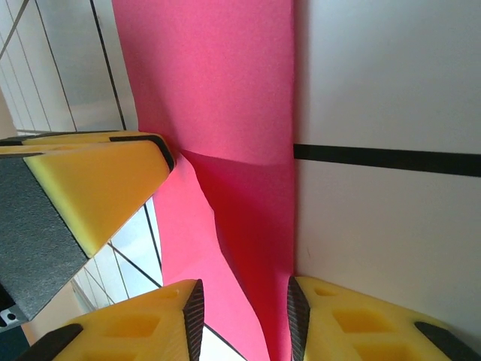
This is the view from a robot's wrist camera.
Q1. The pink sheet at (209, 63) is to the right of the end effector, true? Reply YES or NO.
A1. NO

Q2. Using the camera on the wrist, should the hand be nudged up or down to point right at the pink sheet at (209, 63)?
A2. up

Q3. Along the tool's pointing axis, how far past the tip is the pink sheet at (209, 63)?
A3. 1.2 in

